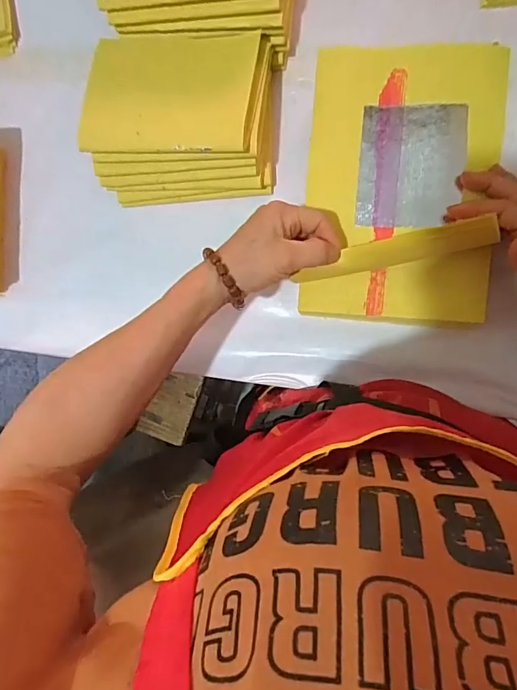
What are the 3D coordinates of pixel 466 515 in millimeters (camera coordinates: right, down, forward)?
(75, 62, 159)

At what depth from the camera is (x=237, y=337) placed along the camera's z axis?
1.492ft

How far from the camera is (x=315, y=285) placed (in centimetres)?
39.6

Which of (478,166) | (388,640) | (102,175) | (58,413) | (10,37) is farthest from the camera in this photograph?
(10,37)

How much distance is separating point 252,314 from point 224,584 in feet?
1.044

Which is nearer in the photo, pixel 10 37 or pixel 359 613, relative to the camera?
pixel 359 613

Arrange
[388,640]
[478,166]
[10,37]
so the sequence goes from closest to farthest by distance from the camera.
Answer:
[388,640]
[478,166]
[10,37]

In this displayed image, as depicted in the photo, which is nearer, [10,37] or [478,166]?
[478,166]

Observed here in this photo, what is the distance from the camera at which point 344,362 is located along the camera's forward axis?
440 mm

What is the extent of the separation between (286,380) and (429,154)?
9.61 inches

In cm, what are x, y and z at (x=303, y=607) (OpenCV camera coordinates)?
(1.4, 8.3, 13.9)

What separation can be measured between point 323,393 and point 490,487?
0.780 feet

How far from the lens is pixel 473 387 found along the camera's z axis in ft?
1.414

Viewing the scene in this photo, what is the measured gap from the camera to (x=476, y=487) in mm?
177

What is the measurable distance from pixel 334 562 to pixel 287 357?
31.1cm

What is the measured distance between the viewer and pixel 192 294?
0.321m

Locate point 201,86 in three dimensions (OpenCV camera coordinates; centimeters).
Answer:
(-5.1, -23.0, 39.2)

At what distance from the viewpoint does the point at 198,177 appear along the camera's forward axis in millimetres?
416

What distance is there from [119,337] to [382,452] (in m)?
0.203

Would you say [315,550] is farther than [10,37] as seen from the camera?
No

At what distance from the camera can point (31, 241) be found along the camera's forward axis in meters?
0.492

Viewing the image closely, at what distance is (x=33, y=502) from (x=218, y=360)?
23.6cm

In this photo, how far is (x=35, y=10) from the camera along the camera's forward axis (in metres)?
0.509
